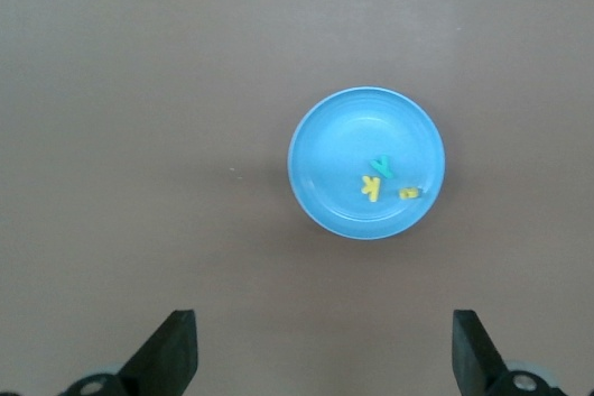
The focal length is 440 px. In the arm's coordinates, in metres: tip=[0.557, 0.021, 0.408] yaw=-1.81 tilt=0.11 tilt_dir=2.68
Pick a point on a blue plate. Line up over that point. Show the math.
Blue plate: pixel (365, 156)
Spot straight below the gripper: (352, 141)
Gap right in the picture ~ 0.017 m
Gap up in the picture ~ -0.020 m
Picture right, in the arm's axes = (cos(yaw), sin(yaw)) = (cos(-1.81), sin(-1.81)) = (-0.237, -0.972)
Picture up, in the arm's axes = (-sin(yaw), cos(yaw)) = (0.972, -0.237)
Move = gap right * picture right + gap up * picture up = 0.017 * (-0.237, -0.972) + (-0.020) * (0.972, -0.237) = (-0.023, -0.012) m
Target = tip + move = (0.557, 0.021) + (-0.023, -0.012) = (0.534, 0.009) m
Length of the move = sqrt((-0.023)**2 + (-0.012)**2) = 0.026 m
Lined up before the move (within 0.02 m)? 0.026 >= 0.02, so no
